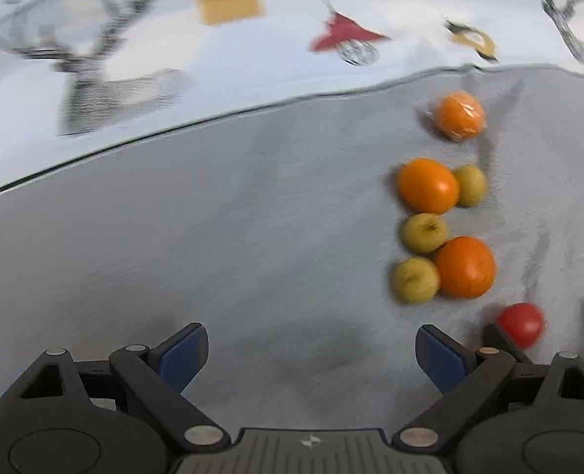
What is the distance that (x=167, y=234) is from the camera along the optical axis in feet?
0.726

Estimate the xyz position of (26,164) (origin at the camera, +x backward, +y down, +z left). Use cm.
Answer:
(-24.9, -6.2, 22.9)

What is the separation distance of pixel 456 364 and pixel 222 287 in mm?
138

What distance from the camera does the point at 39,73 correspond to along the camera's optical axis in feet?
0.934

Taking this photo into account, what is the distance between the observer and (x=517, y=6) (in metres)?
0.342

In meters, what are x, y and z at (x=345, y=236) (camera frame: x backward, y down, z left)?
(-0.220, 0.000, -0.032)

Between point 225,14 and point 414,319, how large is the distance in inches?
12.62

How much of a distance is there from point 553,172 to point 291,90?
8.97 inches

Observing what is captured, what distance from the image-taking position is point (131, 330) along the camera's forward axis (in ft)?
0.638

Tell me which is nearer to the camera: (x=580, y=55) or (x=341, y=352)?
(x=341, y=352)

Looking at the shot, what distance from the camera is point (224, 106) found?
271 millimetres

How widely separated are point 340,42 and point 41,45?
30.7 centimetres

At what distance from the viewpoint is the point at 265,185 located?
23.6cm

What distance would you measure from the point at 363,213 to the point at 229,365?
4.80 inches

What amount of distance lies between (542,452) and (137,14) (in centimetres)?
41.0

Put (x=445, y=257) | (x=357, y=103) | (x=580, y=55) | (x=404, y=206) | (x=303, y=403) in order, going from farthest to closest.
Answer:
(x=580, y=55)
(x=357, y=103)
(x=404, y=206)
(x=445, y=257)
(x=303, y=403)

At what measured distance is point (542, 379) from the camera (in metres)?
0.076

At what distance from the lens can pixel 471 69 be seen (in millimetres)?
282

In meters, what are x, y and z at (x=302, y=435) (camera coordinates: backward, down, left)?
(-0.061, 0.037, -0.002)

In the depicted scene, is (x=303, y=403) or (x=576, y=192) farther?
(x=576, y=192)

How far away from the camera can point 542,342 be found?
186mm

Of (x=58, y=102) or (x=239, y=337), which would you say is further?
(x=58, y=102)

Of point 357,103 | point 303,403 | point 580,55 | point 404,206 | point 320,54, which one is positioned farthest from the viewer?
point 580,55
